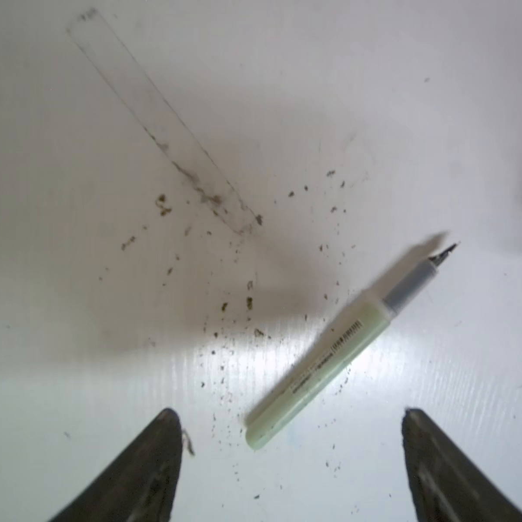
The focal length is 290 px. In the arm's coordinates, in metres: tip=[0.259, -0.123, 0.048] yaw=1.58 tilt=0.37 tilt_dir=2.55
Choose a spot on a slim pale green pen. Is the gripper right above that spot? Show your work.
Slim pale green pen: pixel (330, 357)
Going straight down, the gripper lands at: (276, 367)
Error right in the picture ≈ 0.025 m
Error up in the picture ≈ 0.002 m
Picture right, in the arm's axes = (cos(yaw), sin(yaw)) = (cos(1.58), sin(1.58)) = (-0.009, 1.000)
Picture up, in the arm's axes = (-sin(yaw), cos(yaw)) = (-1.000, -0.009)
Move = error right * picture right + error up * picture up = 0.025 * (-0.009, 1.000) + 0.002 * (-1.000, -0.009) = (-0.002, 0.025) m
New position = tip + move = (0.259, -0.123) + (-0.002, 0.025) = (0.257, -0.098) m
Distance to move = sqrt((-0.002)^2 + 0.025^2) = 0.025 m
Lined up (within 0.02 m)? 0.025 >= 0.02, so no
